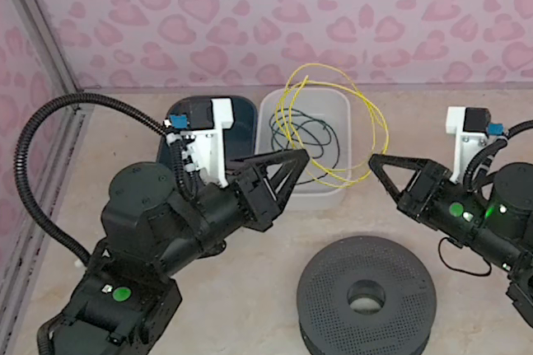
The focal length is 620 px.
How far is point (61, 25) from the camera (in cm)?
115.2
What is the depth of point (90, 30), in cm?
116.0
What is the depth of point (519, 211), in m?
0.573
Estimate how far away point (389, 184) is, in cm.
71.2
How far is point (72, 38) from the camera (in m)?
1.164
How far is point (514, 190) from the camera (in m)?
0.582
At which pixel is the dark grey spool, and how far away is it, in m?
(385, 343), 0.833 m
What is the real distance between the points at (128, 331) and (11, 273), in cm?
63.3
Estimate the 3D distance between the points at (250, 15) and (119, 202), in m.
0.670
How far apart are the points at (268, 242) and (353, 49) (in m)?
0.416
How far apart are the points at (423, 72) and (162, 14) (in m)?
0.517
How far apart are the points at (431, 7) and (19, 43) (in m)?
0.741
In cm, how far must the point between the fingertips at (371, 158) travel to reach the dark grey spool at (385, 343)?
27.1
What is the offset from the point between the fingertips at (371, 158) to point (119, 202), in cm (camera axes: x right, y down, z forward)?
-23.0, 3.2, -20.9
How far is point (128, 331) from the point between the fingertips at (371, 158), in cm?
34.0
